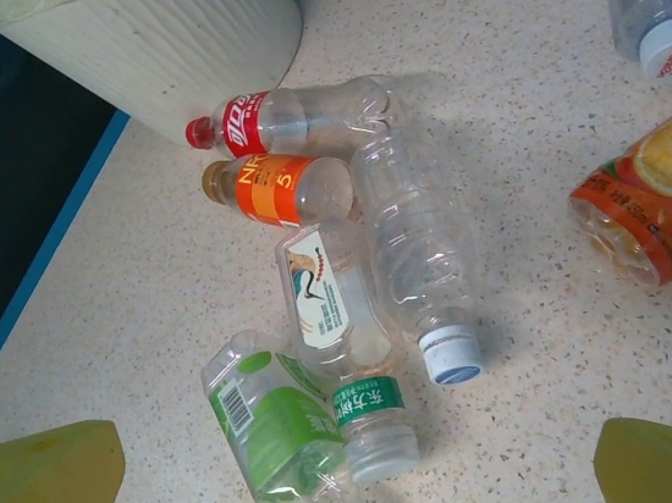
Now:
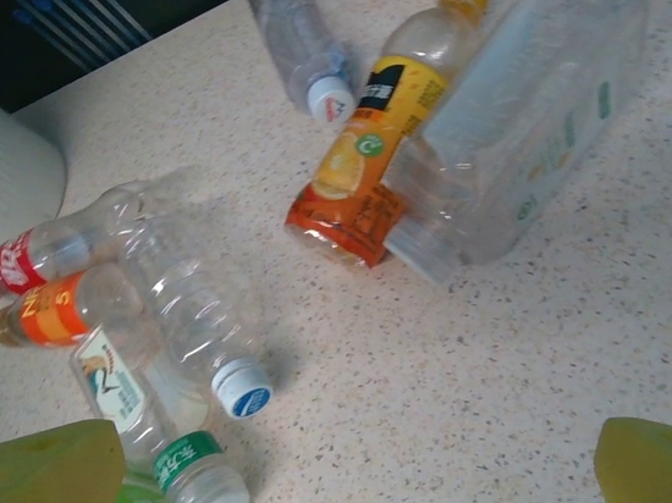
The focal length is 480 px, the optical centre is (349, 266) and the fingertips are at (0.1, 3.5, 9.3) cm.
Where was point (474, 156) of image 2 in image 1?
out of view
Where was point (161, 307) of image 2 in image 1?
[391, 234]
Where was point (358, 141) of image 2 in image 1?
out of view
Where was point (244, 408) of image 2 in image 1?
[448, 378]
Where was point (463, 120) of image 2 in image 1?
out of view
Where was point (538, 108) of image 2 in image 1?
out of view
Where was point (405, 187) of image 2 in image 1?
out of view
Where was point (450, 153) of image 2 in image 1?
out of view
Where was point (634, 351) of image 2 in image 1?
out of view
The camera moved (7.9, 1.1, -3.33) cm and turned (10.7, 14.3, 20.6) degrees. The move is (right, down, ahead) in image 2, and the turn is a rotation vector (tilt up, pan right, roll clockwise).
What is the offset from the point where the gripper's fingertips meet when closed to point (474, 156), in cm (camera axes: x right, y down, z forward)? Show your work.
Same point in image 1: out of view, so can't triangulate
Depth by eye ≈ 21.8 cm
Right of the camera = (x − centre x) × depth / focal length = (474 − 349) × 21.8 / 480 = 5.7 cm
Down from the camera = (y − centre y) × depth / focal length = (156 − 266) × 21.8 / 480 = -5.0 cm
From the fingertips = (right, down, depth) − fingertips = (5.7, -5.0, 21.8) − (0.1, 3.5, 9.3) = (5.6, -8.5, 12.5) cm
Would the fingertips close on that exact spot? no
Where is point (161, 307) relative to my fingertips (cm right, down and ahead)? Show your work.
Same point in image 1: (391, 234)
Lens distortion: small
Corrected for the turn = (391, 234) rotated by (-10.7, -14.3, -20.6) degrees = (275, 331)
Disparity in x = 275 − 161 = 114 px
Pixels from centre = 275 − 349 = -74 px
Depth = (focal length × move right − pixels from centre × move ahead) / disparity = (480 × 7.9 − (-74) × (-3.33)) / 114 = (3792 − 246.42) / 114 = 3545.58 / 114 = 31.1 cm
Right of the camera = (x − centre x) × depth / focal length = (161 − 349) × 31.1 / 480 = -12.2 cm
Down from the camera = (y − centre y) × depth / focal length = (307 − 266) × 31.1 / 480 = 2.7 cm
From the fingertips = (right, down, depth) − fingertips = (-12.2, 2.7, 31.1) − (0.1, 3.5, 9.3) = (-12.3, -0.8, 21.8) cm
Would the fingertips close on that exact spot? no
